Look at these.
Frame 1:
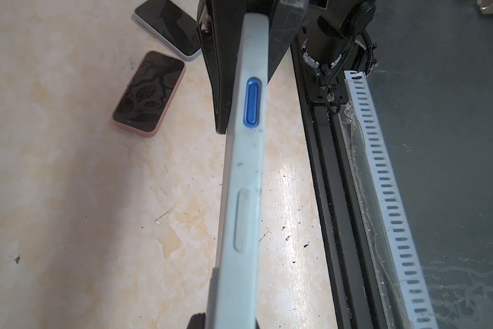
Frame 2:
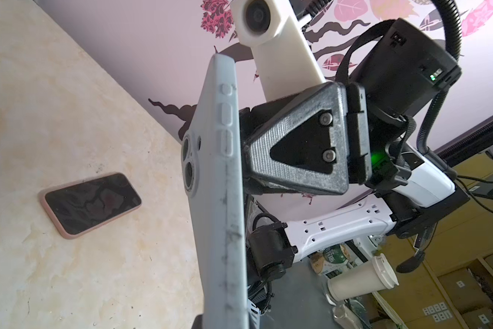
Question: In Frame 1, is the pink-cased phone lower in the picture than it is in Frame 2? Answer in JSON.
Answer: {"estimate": "no"}

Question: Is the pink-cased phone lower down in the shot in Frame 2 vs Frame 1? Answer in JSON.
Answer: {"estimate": "yes"}

